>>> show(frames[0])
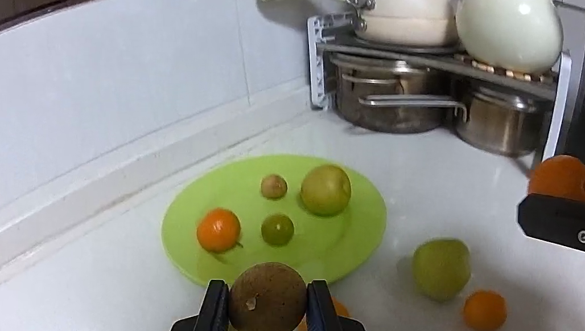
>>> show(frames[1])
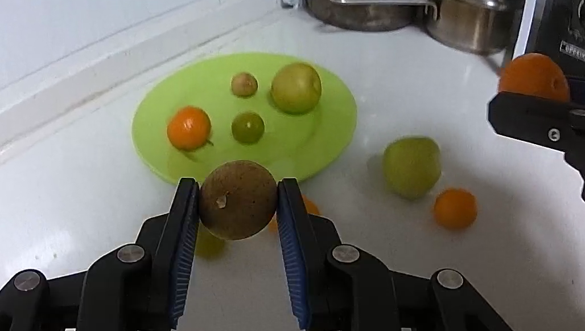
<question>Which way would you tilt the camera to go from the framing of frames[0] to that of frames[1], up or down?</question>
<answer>Down</answer>
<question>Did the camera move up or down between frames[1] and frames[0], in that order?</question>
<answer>Up</answer>
